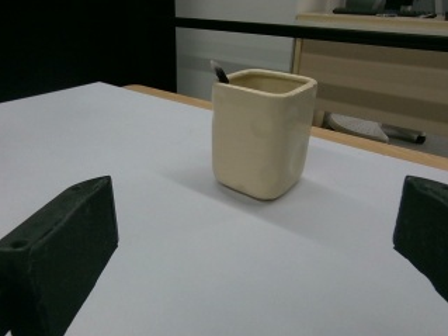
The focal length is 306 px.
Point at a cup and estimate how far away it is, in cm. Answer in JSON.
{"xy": [262, 134], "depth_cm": 26.0}
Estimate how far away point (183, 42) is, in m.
1.782
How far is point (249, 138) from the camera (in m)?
0.270
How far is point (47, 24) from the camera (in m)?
1.238
